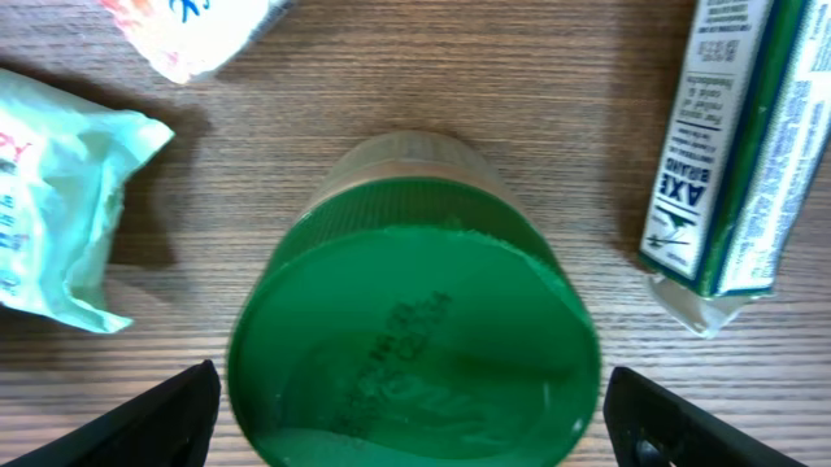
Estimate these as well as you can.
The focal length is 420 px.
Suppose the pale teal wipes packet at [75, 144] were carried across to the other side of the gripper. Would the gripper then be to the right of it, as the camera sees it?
no
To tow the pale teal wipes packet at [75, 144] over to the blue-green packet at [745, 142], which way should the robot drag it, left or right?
right
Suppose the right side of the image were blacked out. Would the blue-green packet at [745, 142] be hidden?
yes
